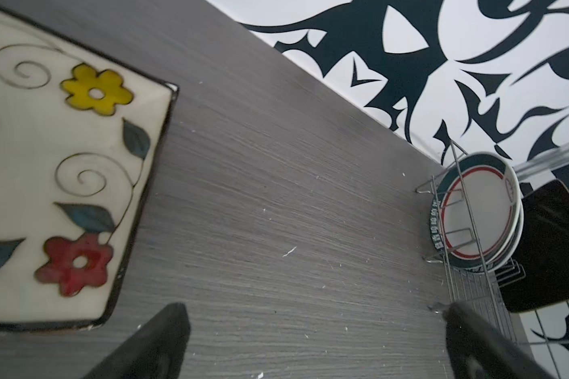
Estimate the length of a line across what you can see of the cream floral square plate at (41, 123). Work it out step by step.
True size ≈ 22.5 cm
Opposite edges: (45, 32), (45, 329)
Apparent size = 329 − 32 = 297 px
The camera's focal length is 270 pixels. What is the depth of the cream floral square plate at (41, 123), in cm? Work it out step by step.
Distance = focal length × true size / apparent size = 270 × 22.5 / 297 = 20.5 cm
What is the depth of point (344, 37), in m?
0.515
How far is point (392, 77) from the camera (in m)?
0.584
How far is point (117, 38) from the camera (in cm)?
30.6
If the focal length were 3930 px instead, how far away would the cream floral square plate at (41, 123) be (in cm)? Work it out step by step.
Distance = focal length × true size / apparent size = 3930 × 22.5 / 297 = 297.7 cm
